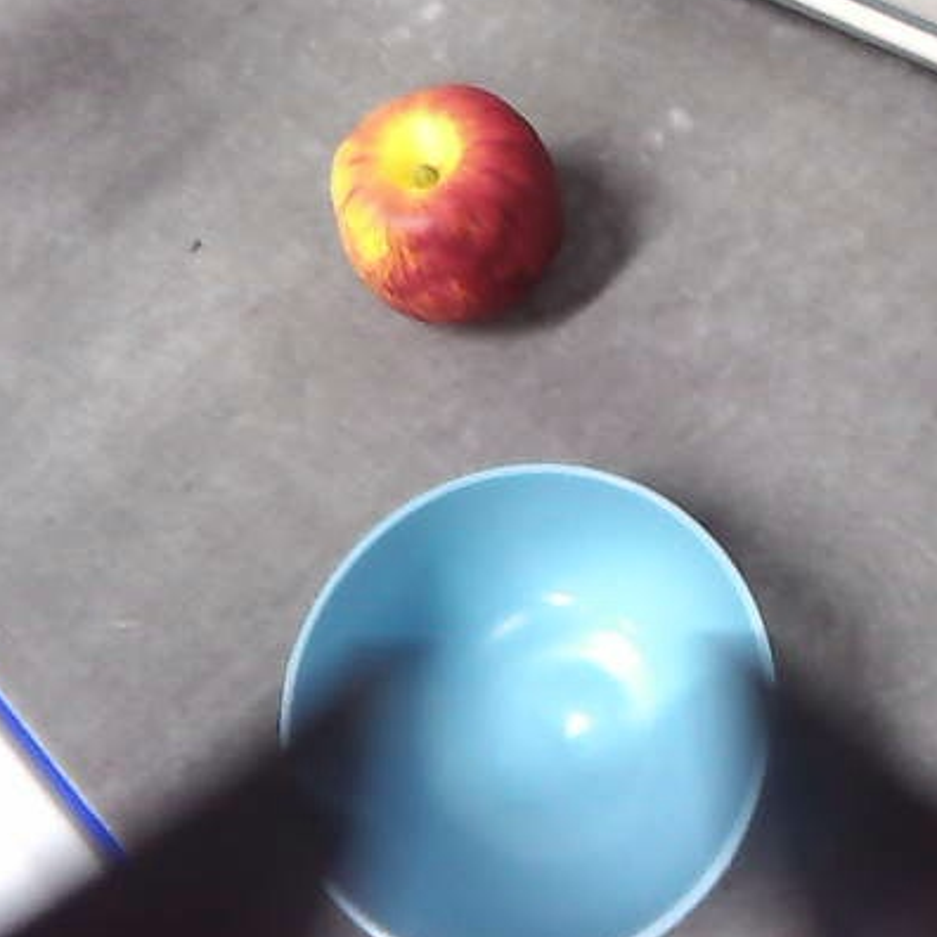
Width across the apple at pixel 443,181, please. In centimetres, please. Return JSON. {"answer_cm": 7.0}
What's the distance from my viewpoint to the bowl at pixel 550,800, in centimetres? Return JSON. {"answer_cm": 28.3}
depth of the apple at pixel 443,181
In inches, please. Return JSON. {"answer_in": 12.7}
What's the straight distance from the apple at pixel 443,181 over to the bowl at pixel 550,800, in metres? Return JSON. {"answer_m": 0.181}
